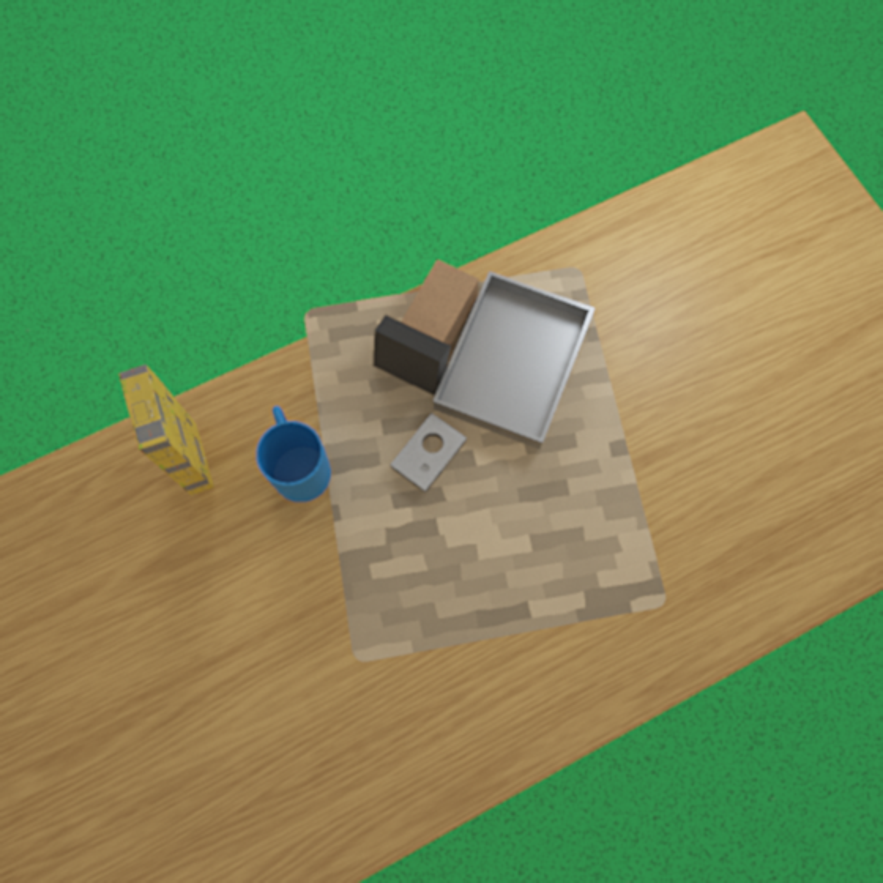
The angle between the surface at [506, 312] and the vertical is 90°.
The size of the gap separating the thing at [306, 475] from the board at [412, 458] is 7cm.
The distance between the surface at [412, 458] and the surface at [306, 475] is 12cm.
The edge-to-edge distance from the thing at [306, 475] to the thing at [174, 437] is 7cm.
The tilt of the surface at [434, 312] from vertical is 90°.
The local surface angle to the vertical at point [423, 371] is 13°.
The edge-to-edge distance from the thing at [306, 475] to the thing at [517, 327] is 14cm.
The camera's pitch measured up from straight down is 18°.
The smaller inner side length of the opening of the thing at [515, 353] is 13cm.
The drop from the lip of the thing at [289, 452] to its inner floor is 8cm.
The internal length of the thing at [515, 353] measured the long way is 18cm.
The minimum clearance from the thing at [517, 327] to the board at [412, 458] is 1cm.
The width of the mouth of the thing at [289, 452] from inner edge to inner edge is 7cm.
